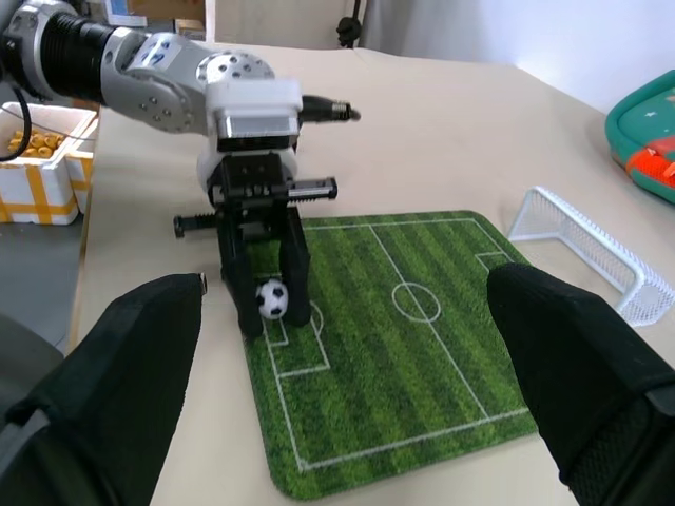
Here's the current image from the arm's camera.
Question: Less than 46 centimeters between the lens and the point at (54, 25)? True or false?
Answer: True

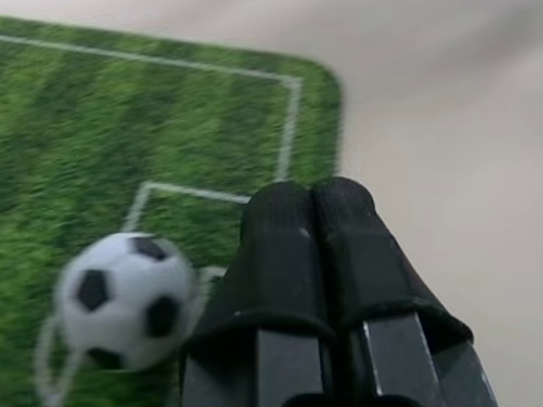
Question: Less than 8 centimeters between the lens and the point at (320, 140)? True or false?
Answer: False

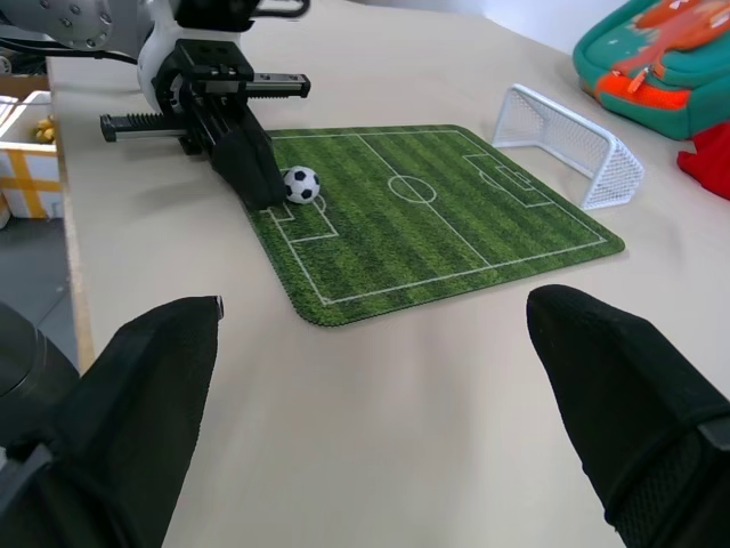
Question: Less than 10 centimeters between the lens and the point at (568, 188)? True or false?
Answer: False

